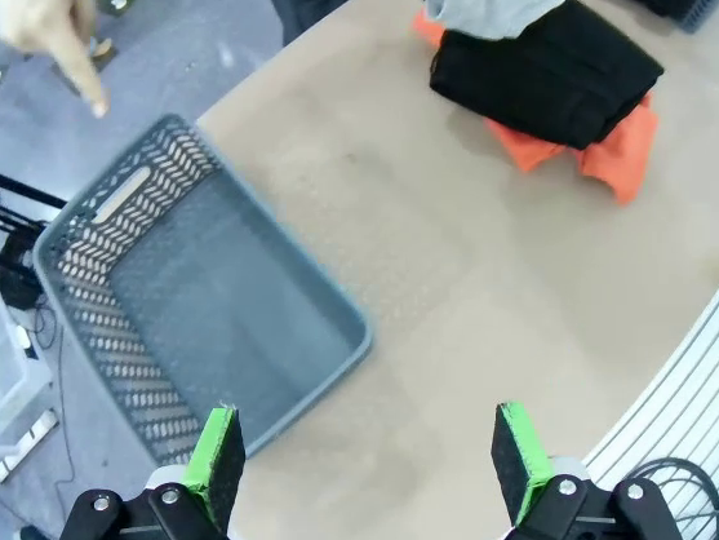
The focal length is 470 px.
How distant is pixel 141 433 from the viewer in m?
0.358

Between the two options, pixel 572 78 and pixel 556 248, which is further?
pixel 556 248

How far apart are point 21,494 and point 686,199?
2187 mm

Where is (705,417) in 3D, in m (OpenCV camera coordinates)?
(0.497, 0.213, 0.516)

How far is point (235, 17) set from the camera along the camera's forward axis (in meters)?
1.693

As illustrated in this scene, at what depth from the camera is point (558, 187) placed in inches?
18.65

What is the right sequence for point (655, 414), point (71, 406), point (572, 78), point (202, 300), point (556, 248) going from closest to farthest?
point (572, 78) < point (556, 248) < point (202, 300) < point (655, 414) < point (71, 406)

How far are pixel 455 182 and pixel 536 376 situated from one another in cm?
22.0

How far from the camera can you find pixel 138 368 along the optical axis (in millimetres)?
437

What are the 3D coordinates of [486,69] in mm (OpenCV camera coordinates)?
(129, -204, 434)

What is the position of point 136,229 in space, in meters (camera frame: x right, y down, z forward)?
(-0.261, -0.047, 0.503)

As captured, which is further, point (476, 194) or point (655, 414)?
point (655, 414)

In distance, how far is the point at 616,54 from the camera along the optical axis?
1.330ft

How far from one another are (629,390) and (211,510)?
45.4 cm

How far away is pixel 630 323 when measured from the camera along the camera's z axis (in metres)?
0.432

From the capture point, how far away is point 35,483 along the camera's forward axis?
1.359 metres

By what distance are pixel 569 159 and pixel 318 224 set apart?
291mm

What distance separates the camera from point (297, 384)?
46.1cm

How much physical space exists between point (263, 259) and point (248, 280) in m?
0.029

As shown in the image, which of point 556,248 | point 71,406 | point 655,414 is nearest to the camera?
point 556,248

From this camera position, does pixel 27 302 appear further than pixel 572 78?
Yes

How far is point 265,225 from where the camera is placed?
0.503 metres

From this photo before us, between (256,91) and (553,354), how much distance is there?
1.525ft
